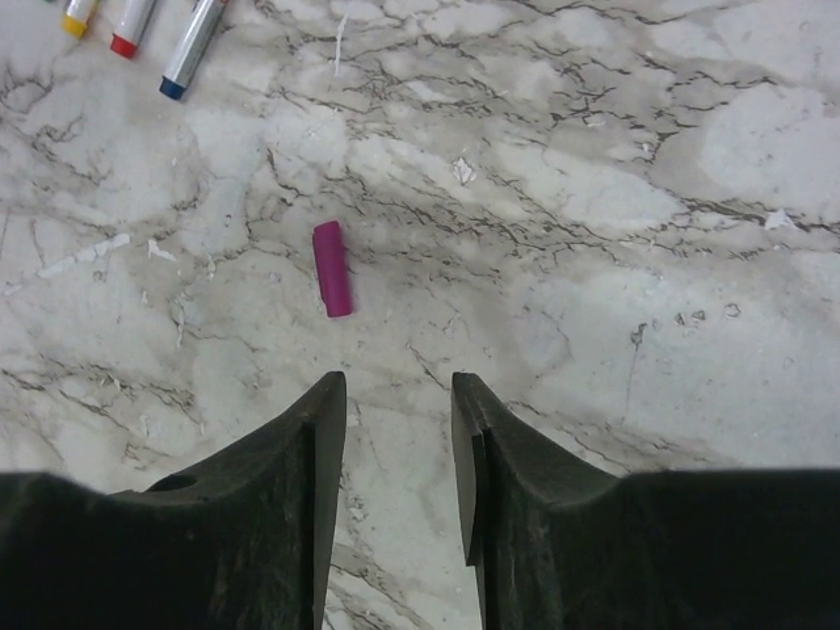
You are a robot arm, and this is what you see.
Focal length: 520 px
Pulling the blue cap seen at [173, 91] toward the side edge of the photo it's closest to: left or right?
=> left
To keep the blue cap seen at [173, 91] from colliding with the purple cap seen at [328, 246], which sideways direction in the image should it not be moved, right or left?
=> right
